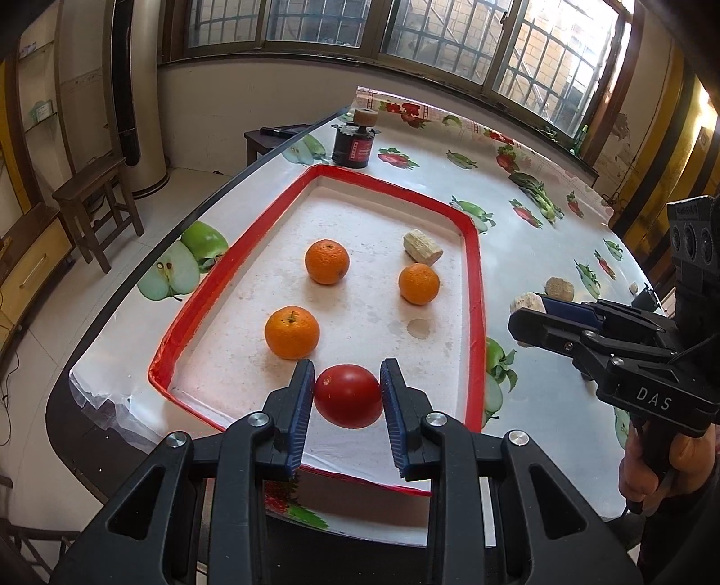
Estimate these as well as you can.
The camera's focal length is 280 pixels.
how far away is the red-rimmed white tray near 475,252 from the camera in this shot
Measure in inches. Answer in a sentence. The red-rimmed white tray near 475,252 sits about 10.7 in away.
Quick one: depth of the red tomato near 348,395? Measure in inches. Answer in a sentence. The camera is 4.4 in from the red tomato near 348,395.
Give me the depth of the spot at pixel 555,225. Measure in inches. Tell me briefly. Somewhere near 17.8 in.
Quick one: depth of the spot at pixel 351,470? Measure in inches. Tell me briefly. Maybe 5.8 in.
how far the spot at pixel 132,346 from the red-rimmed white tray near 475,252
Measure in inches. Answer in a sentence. I get 12.8 in.
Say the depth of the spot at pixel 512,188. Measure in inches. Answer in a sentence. That's 20.2 in.
